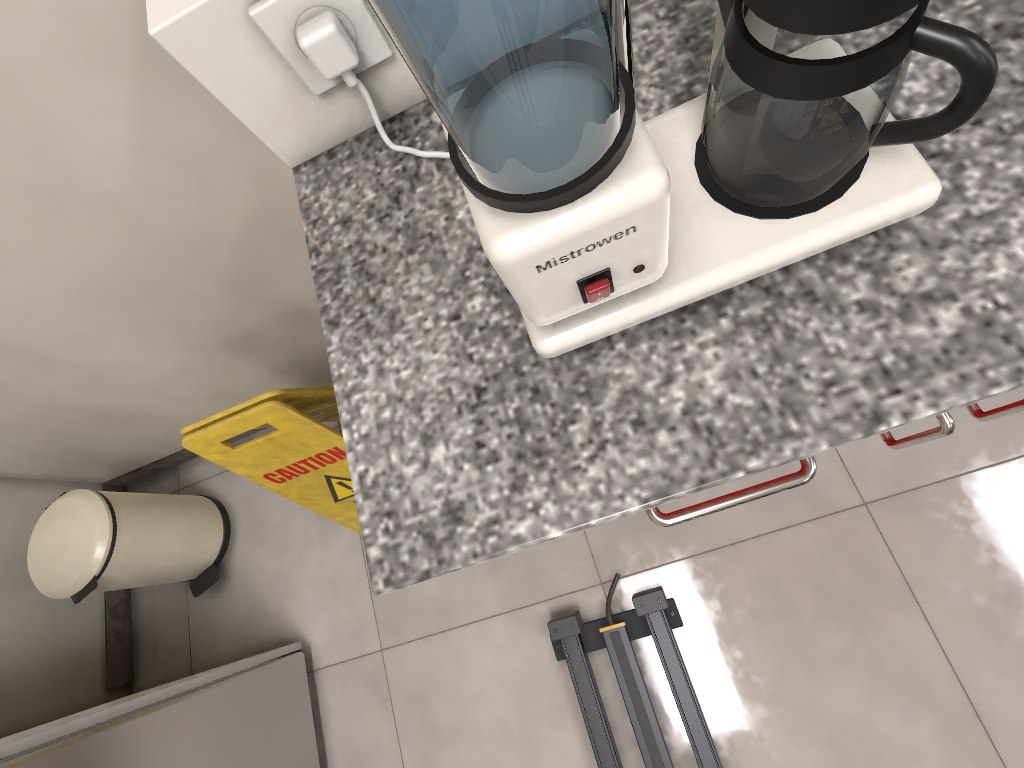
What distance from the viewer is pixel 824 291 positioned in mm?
359

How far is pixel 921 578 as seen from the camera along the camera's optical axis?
1.005 metres

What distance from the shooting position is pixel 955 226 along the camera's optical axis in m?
0.346

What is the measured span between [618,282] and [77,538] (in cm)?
140.7

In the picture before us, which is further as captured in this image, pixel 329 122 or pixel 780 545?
pixel 780 545

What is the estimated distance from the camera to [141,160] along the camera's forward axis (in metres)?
0.641

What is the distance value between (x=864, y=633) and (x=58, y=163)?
1548 millimetres

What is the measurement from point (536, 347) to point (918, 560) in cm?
109.9

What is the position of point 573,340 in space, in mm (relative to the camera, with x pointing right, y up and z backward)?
(47, 33, -377)

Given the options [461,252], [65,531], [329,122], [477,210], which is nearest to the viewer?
[477,210]

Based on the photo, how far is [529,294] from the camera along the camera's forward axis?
1.047 feet

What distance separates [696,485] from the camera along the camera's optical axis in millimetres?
350

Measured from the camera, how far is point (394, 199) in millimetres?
491

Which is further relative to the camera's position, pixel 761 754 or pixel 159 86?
pixel 761 754

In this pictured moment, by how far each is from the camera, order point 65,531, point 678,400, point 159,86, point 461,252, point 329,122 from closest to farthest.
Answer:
point 678,400
point 461,252
point 329,122
point 159,86
point 65,531

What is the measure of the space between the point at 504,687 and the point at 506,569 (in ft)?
0.859

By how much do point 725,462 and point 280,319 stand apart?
0.969m

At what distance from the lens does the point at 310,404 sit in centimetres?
101.1

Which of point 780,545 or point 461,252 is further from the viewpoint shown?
point 780,545

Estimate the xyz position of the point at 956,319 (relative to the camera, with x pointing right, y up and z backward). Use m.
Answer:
(0.298, 0.043, -0.332)

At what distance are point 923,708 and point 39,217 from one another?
1.690m

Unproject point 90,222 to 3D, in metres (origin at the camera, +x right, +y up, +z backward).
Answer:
(-0.597, 0.229, -0.702)

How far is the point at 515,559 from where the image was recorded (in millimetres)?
1235
